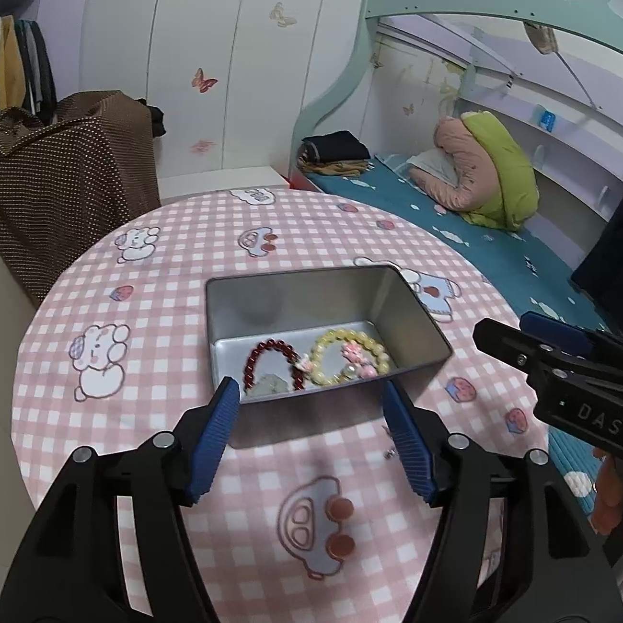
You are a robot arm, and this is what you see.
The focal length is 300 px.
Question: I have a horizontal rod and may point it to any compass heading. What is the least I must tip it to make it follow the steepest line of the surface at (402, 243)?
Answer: 0 degrees

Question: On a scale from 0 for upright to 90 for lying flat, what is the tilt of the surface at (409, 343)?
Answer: 1 degree

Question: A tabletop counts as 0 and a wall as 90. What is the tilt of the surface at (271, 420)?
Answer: 89 degrees

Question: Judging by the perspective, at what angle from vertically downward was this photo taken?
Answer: 45 degrees

